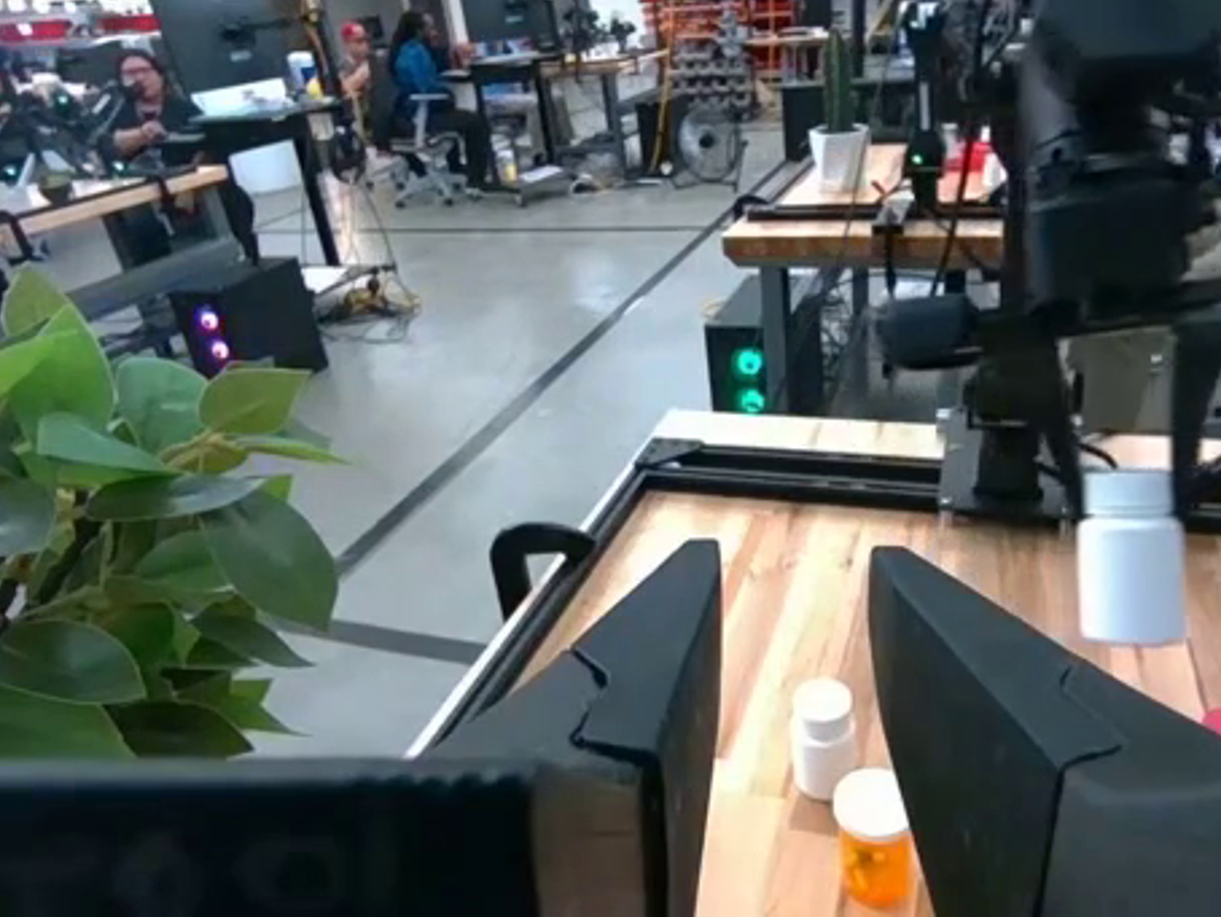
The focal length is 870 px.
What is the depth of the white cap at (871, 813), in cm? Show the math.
Real size ~ 3.9 cm
Edge pixels: (871, 770), (871, 840)
Size in the image = 840 - 770 = 70 px
Depth = focal length * real size / size in the image = 870 * 3.9 / 70 = 48.5 cm
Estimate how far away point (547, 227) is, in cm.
576.2
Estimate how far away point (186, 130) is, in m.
3.70
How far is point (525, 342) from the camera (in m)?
3.92
